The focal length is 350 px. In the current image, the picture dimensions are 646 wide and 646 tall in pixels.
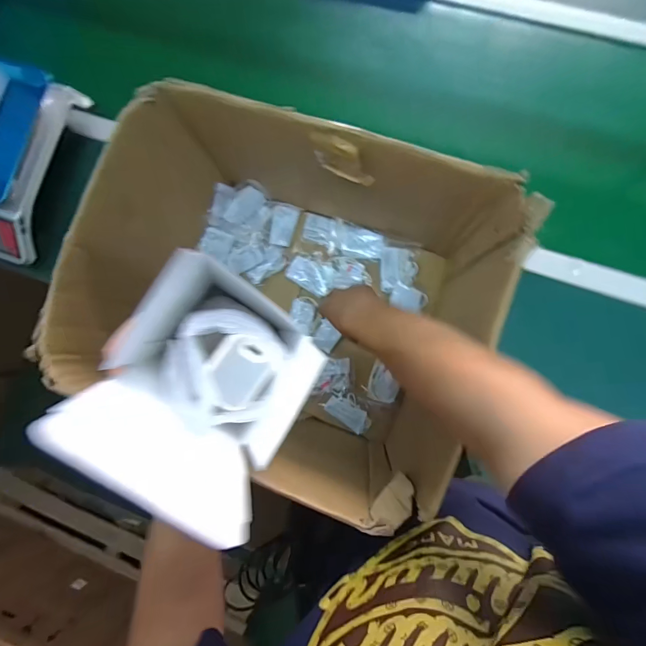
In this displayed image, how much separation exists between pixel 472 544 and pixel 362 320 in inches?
9.47

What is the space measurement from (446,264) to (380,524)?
446mm

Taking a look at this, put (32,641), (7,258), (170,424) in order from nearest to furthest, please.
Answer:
(170,424) → (7,258) → (32,641)

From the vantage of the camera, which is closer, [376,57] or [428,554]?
[428,554]

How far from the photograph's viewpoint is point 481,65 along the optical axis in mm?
688

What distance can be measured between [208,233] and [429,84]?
0.579 m

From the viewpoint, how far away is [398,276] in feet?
1.960

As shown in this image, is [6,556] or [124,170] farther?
[6,556]

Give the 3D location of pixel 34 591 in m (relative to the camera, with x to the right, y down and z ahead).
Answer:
(-0.931, 0.864, 1.139)

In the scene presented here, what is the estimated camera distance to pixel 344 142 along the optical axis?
367mm

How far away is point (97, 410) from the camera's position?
0.120 m

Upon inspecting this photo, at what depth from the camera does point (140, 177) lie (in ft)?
1.415

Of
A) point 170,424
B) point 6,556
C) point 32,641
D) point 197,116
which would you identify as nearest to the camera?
point 170,424

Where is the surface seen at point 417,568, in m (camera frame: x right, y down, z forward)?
(0.079, 0.205, 0.295)

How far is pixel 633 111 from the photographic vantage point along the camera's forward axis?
698 millimetres

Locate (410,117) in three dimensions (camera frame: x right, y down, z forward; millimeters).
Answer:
(202, -478, 822)

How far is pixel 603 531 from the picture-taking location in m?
0.162

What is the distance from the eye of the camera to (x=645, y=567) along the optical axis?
147mm

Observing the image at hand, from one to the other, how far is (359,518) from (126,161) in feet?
1.518

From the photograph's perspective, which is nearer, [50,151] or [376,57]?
[50,151]

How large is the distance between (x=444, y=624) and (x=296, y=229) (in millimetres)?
554

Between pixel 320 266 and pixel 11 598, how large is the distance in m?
1.447

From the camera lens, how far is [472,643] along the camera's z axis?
0.233 metres
